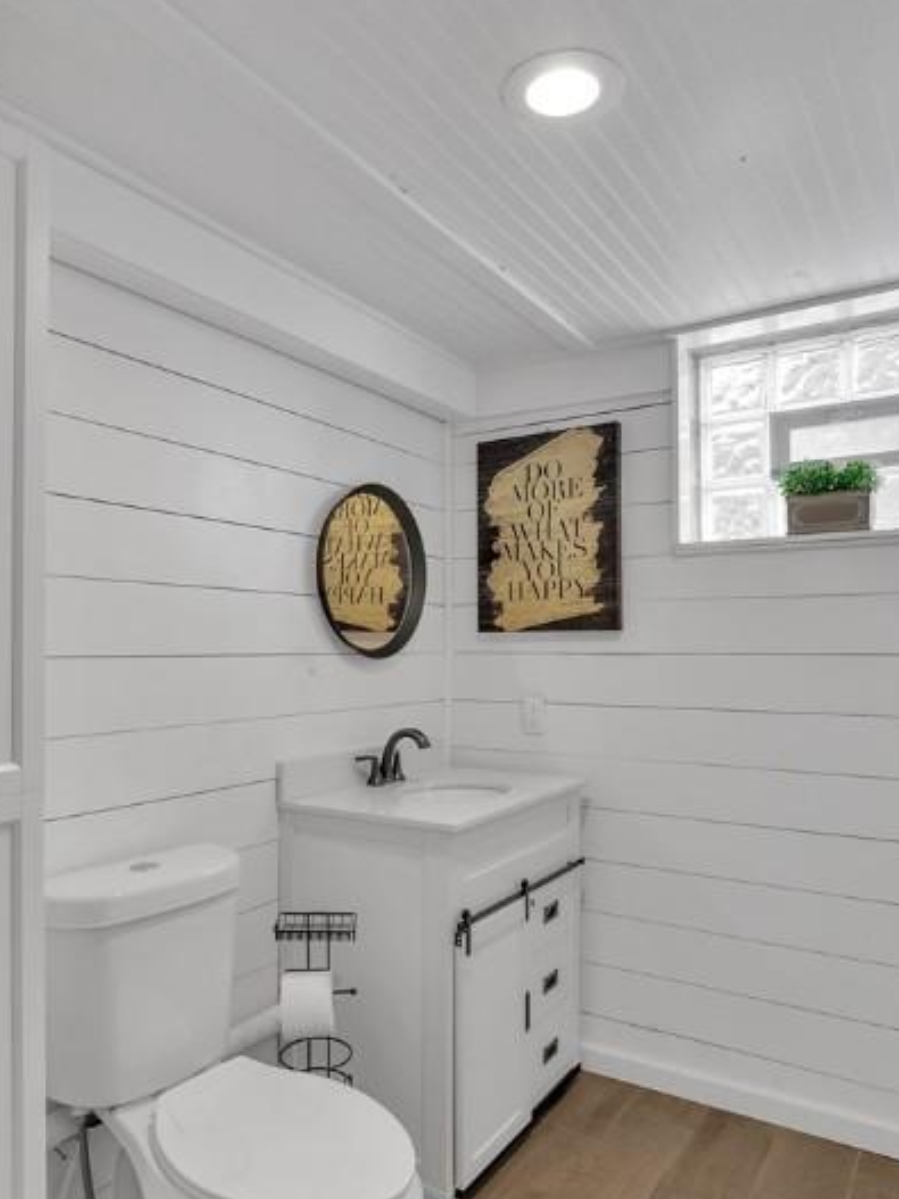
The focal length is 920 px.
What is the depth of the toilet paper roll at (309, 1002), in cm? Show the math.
Edges: (305, 970), (305, 1039)
Real size ≈ 14.4 cm
Apparent size = 1039 − 970 = 69 px
Depth = focal length × real size ÷ apparent size = 920 × 14.4 ÷ 69 = 192.0 cm
